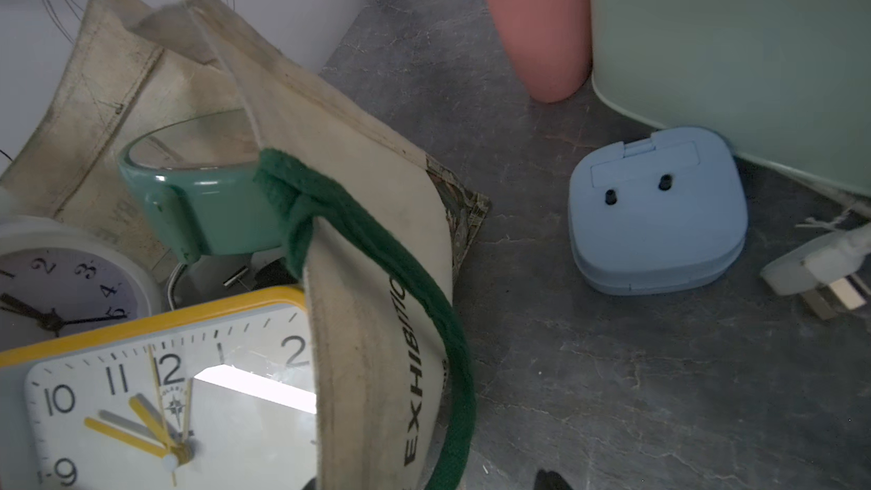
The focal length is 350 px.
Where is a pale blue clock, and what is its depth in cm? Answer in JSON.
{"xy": [655, 211], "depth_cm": 20.7}
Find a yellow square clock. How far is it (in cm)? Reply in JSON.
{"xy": [149, 441], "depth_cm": 13.2}
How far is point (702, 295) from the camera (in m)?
0.216
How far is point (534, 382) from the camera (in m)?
0.244
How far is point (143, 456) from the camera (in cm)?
13.2
